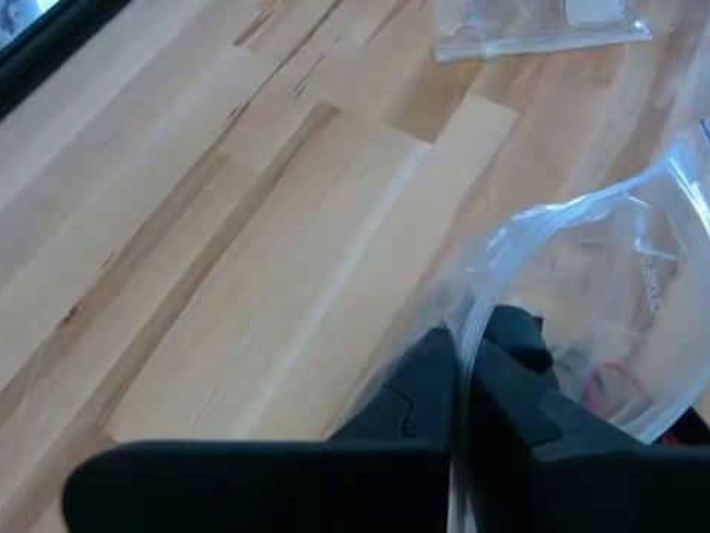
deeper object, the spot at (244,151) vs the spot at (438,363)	the spot at (244,151)
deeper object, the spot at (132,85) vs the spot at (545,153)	the spot at (132,85)
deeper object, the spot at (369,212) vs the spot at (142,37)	the spot at (142,37)
